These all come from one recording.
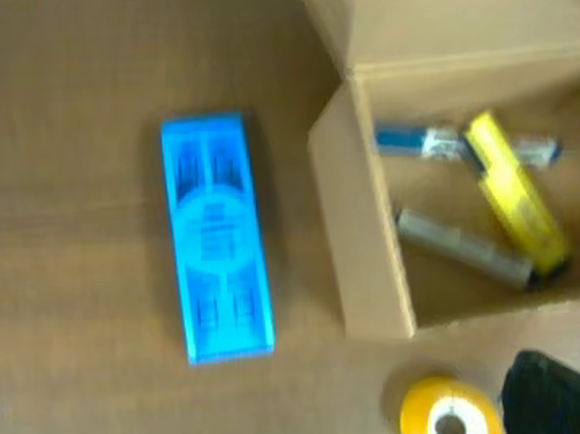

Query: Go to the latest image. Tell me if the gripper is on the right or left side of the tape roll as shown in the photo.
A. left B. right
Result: A
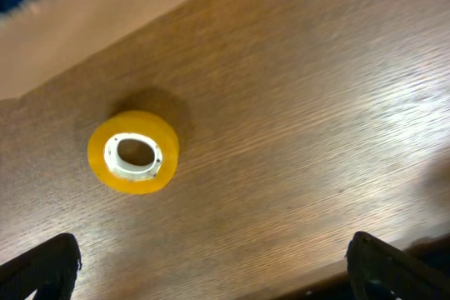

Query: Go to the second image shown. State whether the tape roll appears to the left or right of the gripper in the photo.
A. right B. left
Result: B
